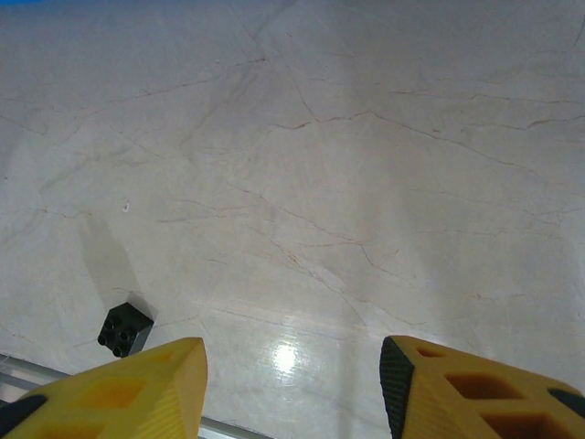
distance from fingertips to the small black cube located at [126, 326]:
0.236 m
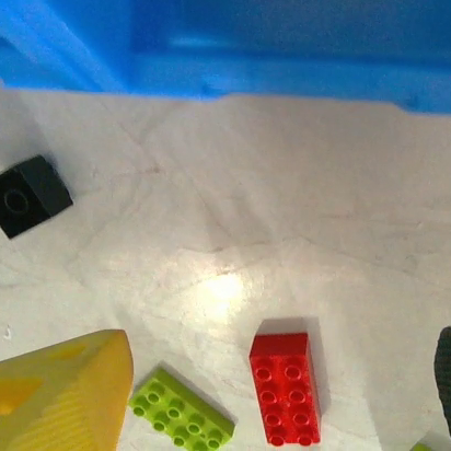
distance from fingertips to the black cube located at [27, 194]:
0.178 m
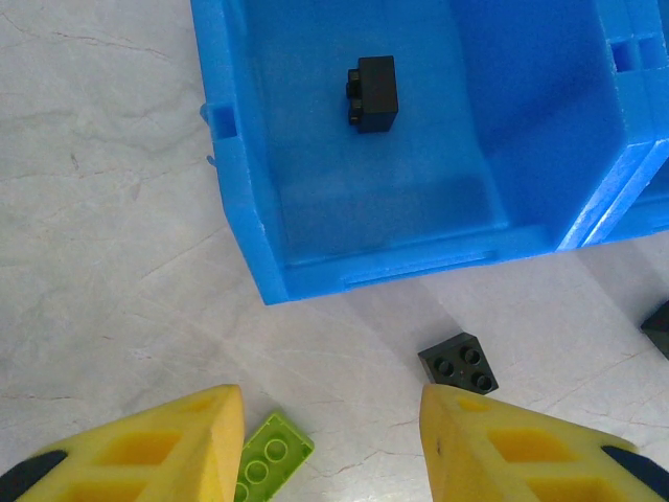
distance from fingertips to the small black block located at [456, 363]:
0.156 m
